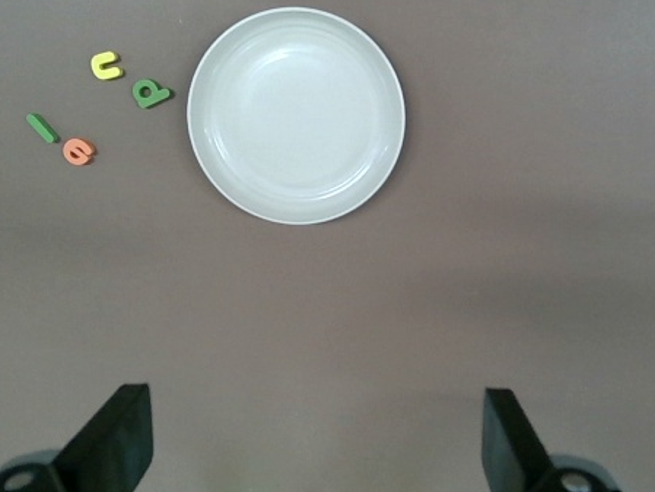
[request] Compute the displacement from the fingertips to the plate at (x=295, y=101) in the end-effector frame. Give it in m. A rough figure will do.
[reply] 0.05 m left; 0.10 m up; 0.38 m forward
